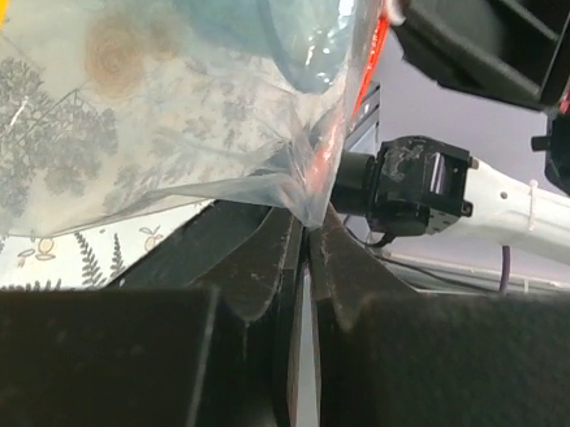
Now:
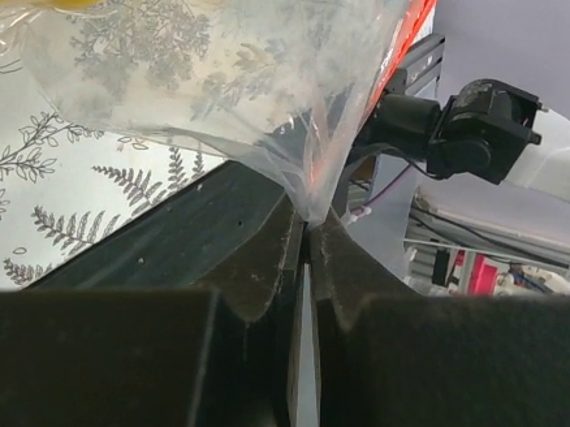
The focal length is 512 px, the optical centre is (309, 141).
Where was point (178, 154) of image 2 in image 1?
[92, 255]
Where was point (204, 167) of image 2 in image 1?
[125, 262]
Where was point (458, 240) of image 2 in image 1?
[414, 282]
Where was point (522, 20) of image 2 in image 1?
hidden
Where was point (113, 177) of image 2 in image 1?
hidden
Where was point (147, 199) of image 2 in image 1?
hidden
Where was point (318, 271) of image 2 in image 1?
on the gripper
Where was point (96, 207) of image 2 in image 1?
out of view
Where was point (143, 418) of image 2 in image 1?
on the gripper
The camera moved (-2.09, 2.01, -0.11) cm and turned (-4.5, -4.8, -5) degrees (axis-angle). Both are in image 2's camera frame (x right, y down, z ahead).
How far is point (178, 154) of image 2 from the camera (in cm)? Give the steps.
Match in image 1: (92, 255)
Lens distortion: small
Corrected for the turn = (92, 255) rotated by (4.5, 4.8, 5) degrees = (136, 194)
Disparity in x = 136 - 178 = -42 px
Pixels from centre = 136 - 309 = -173 px
Depth = (focal length * move right - pixels from centre * move ahead) / disparity = (512 * (-2.09) - (-173) * (-0.11)) / (-42) = (-1070.08 - 19.03) / (-42) = -1089.11 / (-42) = 25.9 cm
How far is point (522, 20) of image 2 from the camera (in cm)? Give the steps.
Match in image 1: hidden, so can't triangulate
Depth by eye ≈ 68.5 cm
